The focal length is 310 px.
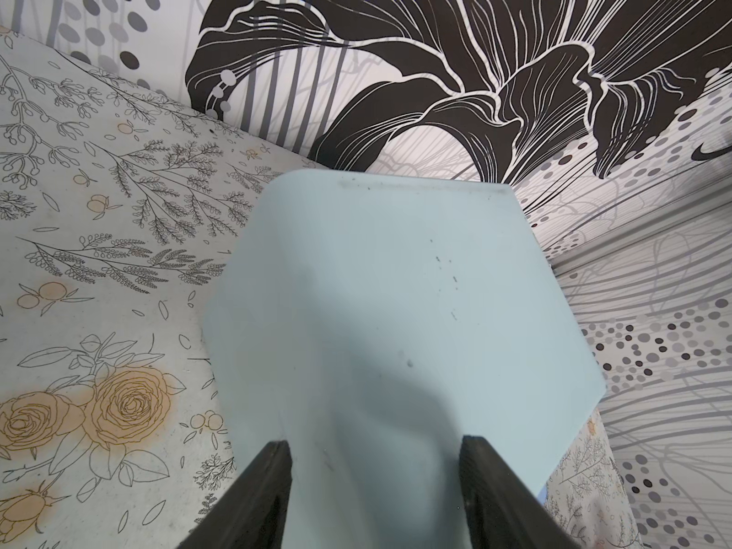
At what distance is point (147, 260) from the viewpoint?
0.217 metres

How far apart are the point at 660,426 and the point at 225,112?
2.437 ft

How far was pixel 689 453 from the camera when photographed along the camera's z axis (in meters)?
0.462

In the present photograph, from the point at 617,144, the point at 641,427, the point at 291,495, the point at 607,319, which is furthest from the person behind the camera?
the point at 607,319

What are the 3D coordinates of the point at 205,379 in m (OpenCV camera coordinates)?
(-0.108, 0.066, 0.210)

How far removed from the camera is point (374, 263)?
0.107m

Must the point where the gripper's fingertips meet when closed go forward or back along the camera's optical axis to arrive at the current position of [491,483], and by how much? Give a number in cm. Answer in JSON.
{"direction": "back", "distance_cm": 2.3}

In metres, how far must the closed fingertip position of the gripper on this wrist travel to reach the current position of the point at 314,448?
0.019

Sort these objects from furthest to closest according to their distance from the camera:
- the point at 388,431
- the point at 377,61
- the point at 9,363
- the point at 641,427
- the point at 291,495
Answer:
1. the point at 641,427
2. the point at 377,61
3. the point at 9,363
4. the point at 291,495
5. the point at 388,431

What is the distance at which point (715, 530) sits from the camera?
43.3 cm

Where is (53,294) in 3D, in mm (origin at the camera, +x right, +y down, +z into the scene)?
(-184, 11, 184)

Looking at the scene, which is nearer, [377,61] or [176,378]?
[176,378]

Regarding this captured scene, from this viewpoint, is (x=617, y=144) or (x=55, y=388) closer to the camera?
(x=55, y=388)

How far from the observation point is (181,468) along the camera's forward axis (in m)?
0.186

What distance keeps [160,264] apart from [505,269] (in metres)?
0.226

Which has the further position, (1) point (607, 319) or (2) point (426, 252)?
(1) point (607, 319)

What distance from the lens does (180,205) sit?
245 millimetres

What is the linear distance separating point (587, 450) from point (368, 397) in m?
0.523

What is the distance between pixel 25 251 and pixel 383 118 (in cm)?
29.3

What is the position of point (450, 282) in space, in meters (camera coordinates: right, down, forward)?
(0.035, 0.003, 0.126)

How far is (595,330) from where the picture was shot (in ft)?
1.903

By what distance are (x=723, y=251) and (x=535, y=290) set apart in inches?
21.22

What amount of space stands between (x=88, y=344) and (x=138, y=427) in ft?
0.179

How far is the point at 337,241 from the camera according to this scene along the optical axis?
0.339ft

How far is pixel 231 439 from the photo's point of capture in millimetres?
195

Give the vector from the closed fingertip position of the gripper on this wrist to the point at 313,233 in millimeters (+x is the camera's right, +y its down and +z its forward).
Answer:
(-19, -64, 7)

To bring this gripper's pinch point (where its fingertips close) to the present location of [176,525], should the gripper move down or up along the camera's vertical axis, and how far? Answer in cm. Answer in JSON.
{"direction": "down", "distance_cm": 8.2}
